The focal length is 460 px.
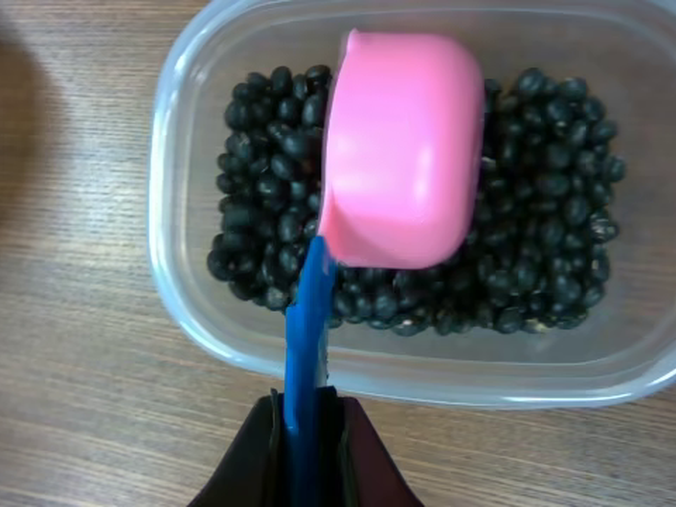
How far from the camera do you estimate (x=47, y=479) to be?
0.220m

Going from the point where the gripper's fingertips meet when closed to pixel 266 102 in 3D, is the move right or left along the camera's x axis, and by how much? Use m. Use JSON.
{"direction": "left", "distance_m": 0.019}

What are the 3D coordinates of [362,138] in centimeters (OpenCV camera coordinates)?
(0.7, -3.1, 12.6)

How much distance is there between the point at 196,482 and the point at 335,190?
0.539 ft

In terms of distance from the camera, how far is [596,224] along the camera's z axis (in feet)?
0.519

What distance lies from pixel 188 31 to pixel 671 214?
190mm

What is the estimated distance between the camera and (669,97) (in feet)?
0.601

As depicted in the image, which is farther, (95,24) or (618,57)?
(95,24)

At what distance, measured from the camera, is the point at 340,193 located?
127 millimetres

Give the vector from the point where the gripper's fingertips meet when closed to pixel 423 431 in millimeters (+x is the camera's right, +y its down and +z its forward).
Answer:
(42, 42, 104)

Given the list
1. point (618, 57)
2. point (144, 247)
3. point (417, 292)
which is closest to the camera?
point (417, 292)

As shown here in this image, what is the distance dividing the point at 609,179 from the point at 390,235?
0.272ft

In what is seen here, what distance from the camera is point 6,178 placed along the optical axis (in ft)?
0.718

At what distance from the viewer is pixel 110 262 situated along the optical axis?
0.213 meters

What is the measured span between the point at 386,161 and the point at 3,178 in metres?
0.205

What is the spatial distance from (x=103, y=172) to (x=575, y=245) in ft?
0.671

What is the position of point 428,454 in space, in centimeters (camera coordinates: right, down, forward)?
(3.9, 8.6, 19.8)

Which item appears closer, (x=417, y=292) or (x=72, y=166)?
(x=417, y=292)

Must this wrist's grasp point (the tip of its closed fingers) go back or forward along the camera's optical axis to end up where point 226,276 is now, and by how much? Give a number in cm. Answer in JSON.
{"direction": "forward", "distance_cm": 6.0}

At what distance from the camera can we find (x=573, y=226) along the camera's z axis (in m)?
0.162

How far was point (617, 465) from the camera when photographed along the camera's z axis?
190 mm

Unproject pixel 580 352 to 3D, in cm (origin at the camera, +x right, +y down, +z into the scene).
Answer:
(9.7, 4.0, 18.8)

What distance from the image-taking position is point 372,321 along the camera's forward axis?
6.25 inches

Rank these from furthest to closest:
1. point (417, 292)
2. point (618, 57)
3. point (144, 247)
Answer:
point (144, 247) → point (618, 57) → point (417, 292)

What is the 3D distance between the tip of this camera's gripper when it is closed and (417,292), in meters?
0.074

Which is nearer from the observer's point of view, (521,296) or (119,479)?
(521,296)

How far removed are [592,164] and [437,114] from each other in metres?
0.069
